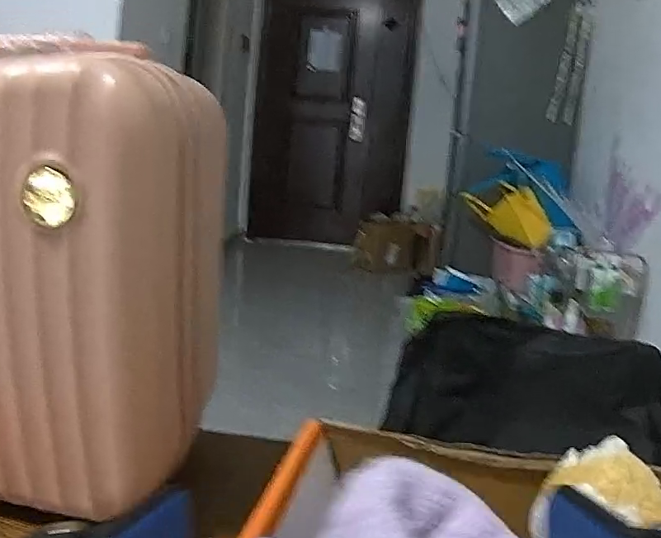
| point (487, 378) distance from lens (meters) | 1.0 |
| closer: point (451, 267) or point (250, 205) | point (451, 267) |
| est. distance point (250, 205) to point (134, 10) (meters) | 2.3 |
| point (177, 43) camera distance (meters) | 3.0 |
| far object point (134, 10) vs point (312, 118) | point (312, 118) |
| point (404, 54) camera range (meters) | 4.3 |
| 3D distance between point (177, 43) and point (451, 267) (meters) | 1.8 |
